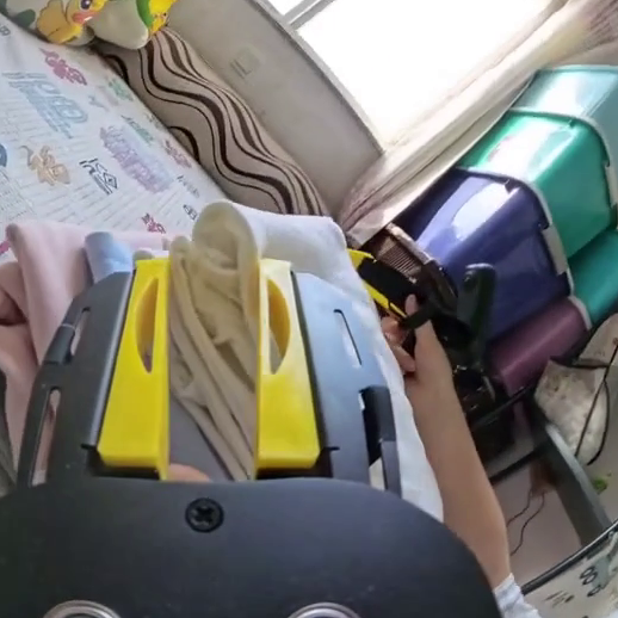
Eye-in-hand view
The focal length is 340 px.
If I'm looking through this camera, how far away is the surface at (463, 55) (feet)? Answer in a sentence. The camera is 4.9 ft from the surface at (463, 55).
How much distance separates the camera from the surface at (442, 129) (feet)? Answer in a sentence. That's 4.2 ft.
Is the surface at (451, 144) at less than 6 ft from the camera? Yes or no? yes
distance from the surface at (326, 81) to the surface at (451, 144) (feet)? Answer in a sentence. It's about 2.1 ft.
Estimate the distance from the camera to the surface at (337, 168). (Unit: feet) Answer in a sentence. The camera is 4.9 ft from the surface at (337, 168).
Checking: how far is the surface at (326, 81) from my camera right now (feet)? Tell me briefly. Looks like 4.4 ft.
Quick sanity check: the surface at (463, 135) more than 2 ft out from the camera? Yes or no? yes
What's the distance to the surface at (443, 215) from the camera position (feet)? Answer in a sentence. The camera is 4.0 ft from the surface at (443, 215).
